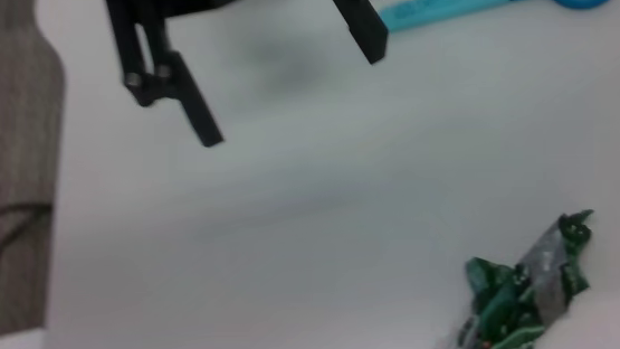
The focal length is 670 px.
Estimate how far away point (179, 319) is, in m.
0.301
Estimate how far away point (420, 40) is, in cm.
34.7
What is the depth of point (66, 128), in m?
0.363
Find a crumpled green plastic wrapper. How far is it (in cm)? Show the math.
Pixel: (521, 299)
Endpoints: (466, 267), (569, 304)
Apparent size = √((569 − 466)² + (304 − 267)²) = 109 px
True size ≈ 4.2 cm
Distance from the camera = focal length × true size ÷ apparent size = 670 × 4.2 ÷ 109 = 25.8 cm
